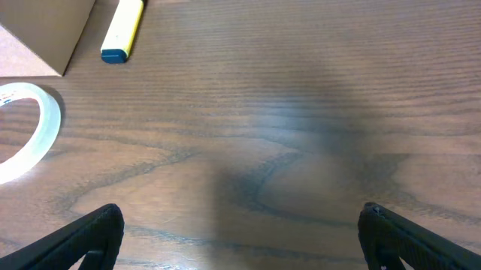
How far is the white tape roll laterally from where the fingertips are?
left 210 mm
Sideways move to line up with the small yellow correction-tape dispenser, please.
left 118 mm
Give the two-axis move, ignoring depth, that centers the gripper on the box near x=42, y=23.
left 179 mm / up 71 mm
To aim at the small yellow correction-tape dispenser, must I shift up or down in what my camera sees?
up
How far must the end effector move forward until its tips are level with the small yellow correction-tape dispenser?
189 mm
